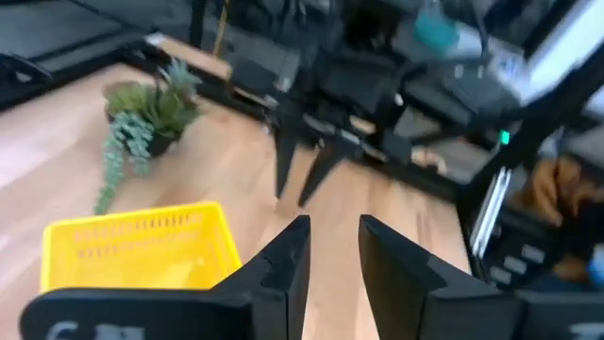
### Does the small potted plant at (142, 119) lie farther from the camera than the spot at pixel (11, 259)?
yes

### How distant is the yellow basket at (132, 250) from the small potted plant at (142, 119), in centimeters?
roughly 16.7 cm

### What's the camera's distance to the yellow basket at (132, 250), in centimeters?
roughly 32.8 cm

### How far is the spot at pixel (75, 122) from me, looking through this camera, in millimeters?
roughly 451 mm

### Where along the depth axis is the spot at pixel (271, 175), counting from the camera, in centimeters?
roughly 50.9 cm

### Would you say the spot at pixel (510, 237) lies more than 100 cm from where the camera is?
no

